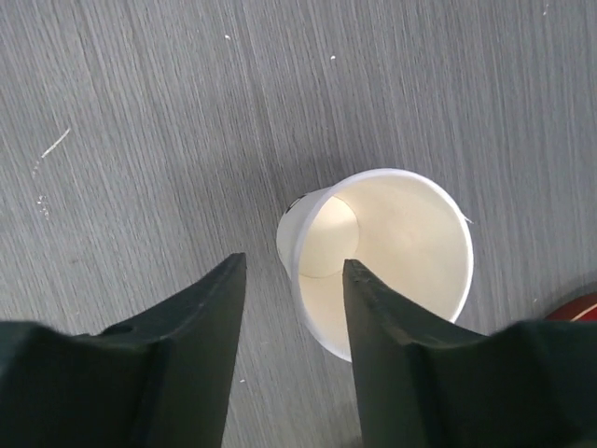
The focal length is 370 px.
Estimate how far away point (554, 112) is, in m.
0.306
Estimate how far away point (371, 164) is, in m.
0.271
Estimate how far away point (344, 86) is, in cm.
25.9
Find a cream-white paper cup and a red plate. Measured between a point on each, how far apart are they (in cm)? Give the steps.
Cream-white paper cup: at (393, 219), depth ≈ 21.4 cm
Red plate: at (581, 310), depth ≈ 30.8 cm
Offset across the image ≈ 20.0 cm
Depth offset = 30.8 − 21.4 = 9.4 cm
Total distance = √(offset across the image² + depth offset²) = √(20.0² + 9.4²) = 22.1 cm
